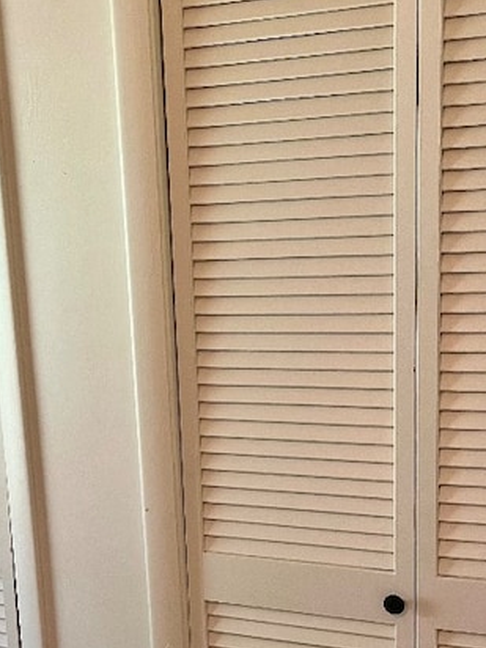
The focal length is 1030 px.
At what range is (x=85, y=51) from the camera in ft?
5.15

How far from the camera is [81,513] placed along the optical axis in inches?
66.4

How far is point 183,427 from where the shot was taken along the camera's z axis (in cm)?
162

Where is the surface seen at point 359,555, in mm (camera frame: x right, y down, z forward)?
(176, 352, 1559)

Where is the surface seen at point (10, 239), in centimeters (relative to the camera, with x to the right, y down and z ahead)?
(-38, -14, 164)

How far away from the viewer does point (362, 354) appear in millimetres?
1521

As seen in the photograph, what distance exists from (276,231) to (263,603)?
1.91ft

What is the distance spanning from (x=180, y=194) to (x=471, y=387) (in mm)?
510

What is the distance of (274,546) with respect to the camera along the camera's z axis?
160 cm

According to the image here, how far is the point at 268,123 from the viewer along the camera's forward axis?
151cm

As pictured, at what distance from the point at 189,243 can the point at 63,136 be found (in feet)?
0.86

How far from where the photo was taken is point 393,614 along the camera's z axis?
154cm

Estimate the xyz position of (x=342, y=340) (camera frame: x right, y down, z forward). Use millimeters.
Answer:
(143, 26, 1527)

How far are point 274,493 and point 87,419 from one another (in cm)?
33

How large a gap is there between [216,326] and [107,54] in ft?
1.44

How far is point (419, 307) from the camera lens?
1.48 metres

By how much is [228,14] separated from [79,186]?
0.34 metres

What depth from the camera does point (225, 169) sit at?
1543 mm
